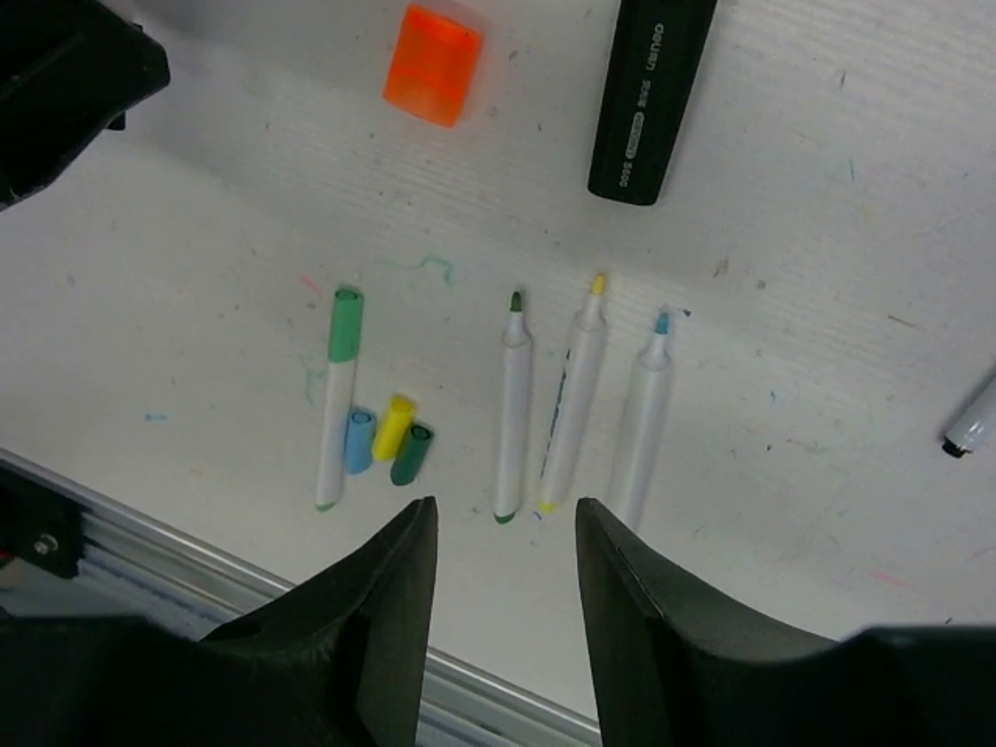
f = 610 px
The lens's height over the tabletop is 0.221 metres.
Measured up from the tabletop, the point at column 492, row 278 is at 0.000 metres.
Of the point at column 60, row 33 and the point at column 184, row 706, the point at column 60, row 33 is lower.
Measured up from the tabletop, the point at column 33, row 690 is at 0.207 metres.
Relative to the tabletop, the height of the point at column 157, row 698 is 0.203 metres.
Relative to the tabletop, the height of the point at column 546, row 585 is 0.000 metres.
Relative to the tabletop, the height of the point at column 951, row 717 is 0.195 metres.
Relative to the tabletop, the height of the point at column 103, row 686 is 0.206 metres.
